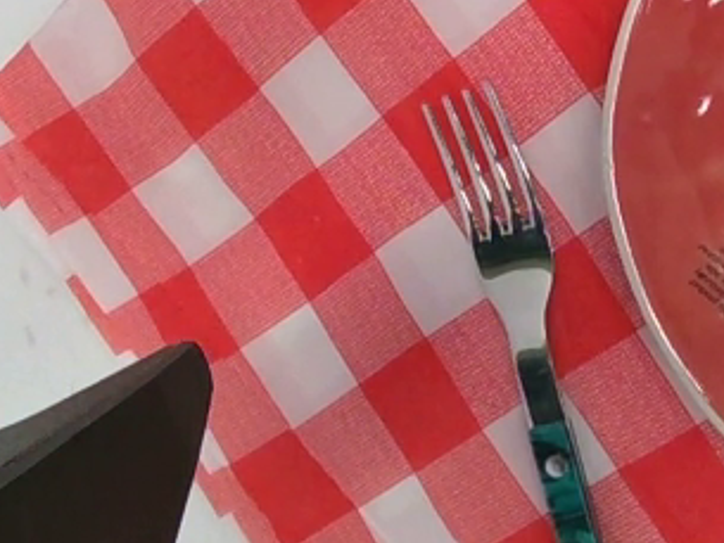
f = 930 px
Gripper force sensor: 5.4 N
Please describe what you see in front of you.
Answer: I see a fork with a green handle lying on a red and white checkered cloth, with part of a red dish at the right. The cloth is on a whitish surface, and a dark gripper finger reaches in from the lower left.
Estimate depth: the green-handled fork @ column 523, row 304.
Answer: 27.2 centimeters.
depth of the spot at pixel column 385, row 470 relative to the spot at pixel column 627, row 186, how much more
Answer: 5.8 centimeters.
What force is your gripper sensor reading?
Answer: 5.4 N
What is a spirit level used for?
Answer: A spirit level is used to check whether a surface is exactly horizontal or vertical.
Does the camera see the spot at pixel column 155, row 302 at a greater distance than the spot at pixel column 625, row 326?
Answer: Yep.
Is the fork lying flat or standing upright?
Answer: The fork is lying flat on the checkered cloth.
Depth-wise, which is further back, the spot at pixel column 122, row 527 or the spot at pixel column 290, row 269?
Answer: The spot at pixel column 290, row 269.
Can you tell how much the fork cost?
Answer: No, I can't tell the fork's price from a photo.
